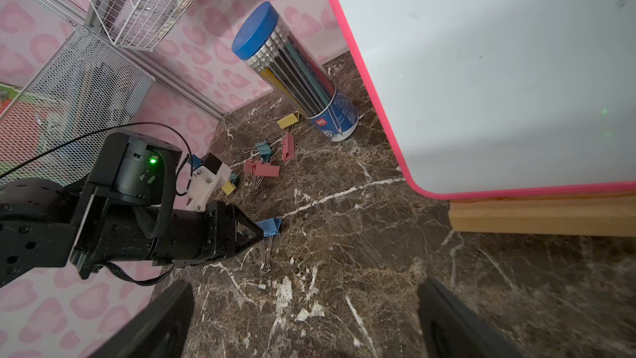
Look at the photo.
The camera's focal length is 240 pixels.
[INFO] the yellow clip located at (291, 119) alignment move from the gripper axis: Left 26 millimeters, down 65 millimeters.
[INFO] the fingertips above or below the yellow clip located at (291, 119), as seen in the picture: Below.
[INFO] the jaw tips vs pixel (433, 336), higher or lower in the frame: Higher.
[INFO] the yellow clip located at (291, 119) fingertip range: 425 millimeters.
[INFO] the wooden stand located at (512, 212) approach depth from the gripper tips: 71 millimeters.
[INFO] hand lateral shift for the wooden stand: Right 147 millimeters.
